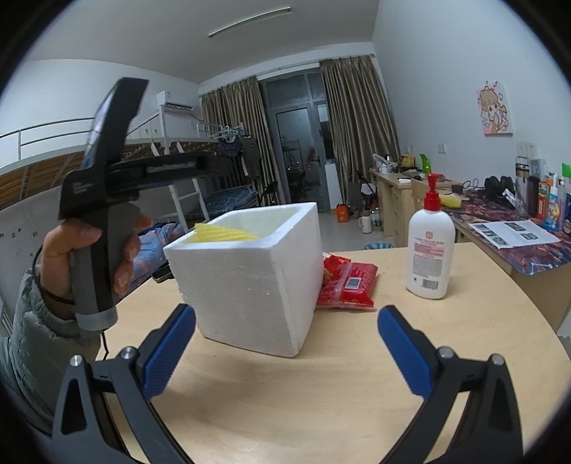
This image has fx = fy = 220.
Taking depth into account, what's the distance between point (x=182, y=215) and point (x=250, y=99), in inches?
about 107.9in
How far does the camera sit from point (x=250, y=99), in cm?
about 322.1cm
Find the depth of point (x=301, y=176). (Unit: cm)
about 374.1cm
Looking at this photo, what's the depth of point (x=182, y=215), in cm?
about 174.6cm
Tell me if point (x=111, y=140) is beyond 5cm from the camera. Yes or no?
yes
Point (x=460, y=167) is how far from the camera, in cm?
about 121.3cm
